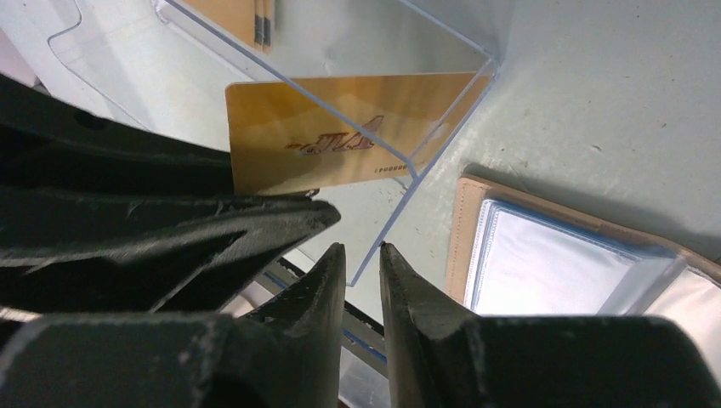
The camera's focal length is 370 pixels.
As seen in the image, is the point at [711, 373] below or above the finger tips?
below
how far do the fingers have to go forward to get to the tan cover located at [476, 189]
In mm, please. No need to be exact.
roughly 30 millimeters
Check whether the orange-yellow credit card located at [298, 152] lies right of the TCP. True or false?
false
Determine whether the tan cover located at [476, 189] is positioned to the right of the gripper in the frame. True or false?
true
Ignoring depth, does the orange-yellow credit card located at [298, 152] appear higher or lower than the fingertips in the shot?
higher
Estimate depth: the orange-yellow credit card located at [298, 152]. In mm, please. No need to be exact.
roughly 114 millimeters
